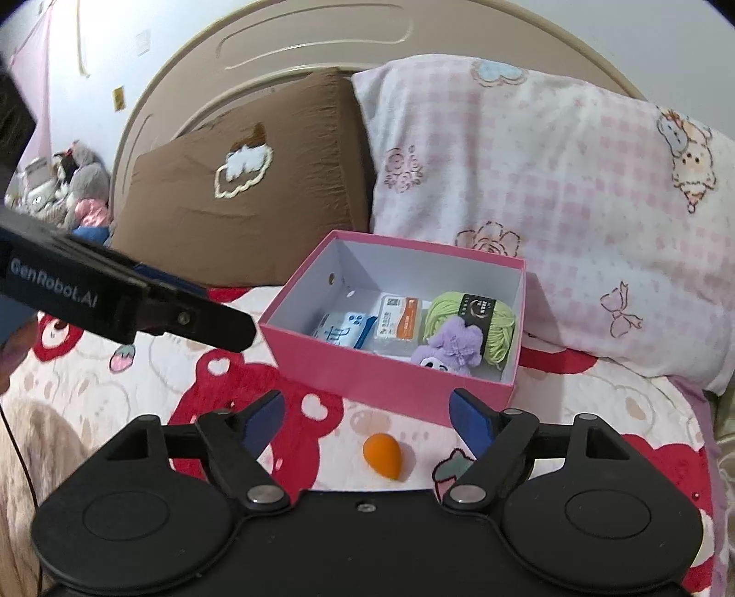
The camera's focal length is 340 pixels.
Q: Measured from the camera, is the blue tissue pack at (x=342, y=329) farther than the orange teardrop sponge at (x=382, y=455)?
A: Yep.
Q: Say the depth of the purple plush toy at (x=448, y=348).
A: 0.385 m.
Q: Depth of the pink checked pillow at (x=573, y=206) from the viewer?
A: 0.370 m.
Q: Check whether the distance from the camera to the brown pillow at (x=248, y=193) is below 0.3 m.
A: Nope.
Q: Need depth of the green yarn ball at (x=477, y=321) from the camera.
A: 0.399 m.
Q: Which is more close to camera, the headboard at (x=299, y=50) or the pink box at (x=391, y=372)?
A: The pink box.
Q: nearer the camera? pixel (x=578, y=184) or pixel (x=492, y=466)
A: Pixel (x=492, y=466).
